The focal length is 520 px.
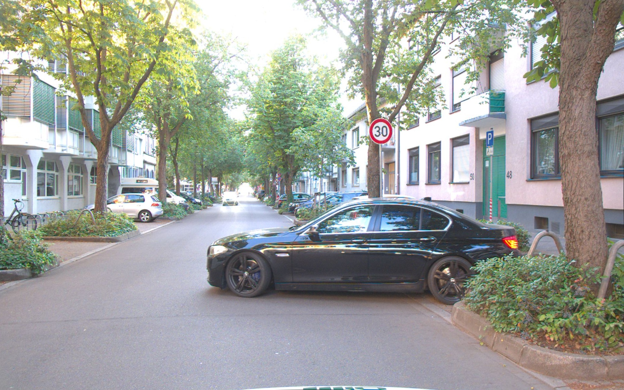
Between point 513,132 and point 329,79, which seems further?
point 513,132

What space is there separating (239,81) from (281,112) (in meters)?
6.22

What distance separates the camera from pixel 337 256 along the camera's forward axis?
7.55 m

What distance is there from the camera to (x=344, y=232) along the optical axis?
7.60 m

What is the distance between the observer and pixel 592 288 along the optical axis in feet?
16.9

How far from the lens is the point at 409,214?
7745 millimetres

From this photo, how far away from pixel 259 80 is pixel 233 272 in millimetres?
24405

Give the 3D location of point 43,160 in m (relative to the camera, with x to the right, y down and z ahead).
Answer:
(-14.85, -1.65, 28.46)

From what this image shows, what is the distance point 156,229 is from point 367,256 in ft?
58.4

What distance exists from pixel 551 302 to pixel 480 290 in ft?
3.36

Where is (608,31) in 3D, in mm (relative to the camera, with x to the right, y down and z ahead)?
(2659, -1396, 4780)

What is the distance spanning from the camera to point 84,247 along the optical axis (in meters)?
15.1

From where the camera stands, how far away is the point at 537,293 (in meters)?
5.16

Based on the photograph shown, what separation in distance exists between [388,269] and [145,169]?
51607 millimetres

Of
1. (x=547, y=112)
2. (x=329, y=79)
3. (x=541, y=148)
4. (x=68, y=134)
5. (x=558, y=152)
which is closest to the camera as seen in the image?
(x=329, y=79)

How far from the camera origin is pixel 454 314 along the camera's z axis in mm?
7032

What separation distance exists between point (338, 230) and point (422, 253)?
198 centimetres

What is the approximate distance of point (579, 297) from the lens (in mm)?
5135

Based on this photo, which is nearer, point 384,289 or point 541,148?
point 384,289

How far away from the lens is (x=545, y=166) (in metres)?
17.2

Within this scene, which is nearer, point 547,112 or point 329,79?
point 329,79

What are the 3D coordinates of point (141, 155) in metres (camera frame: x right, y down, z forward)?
(-18.11, -3.56, 54.04)

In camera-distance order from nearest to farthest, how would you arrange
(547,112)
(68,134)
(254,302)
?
1. (254,302)
2. (547,112)
3. (68,134)
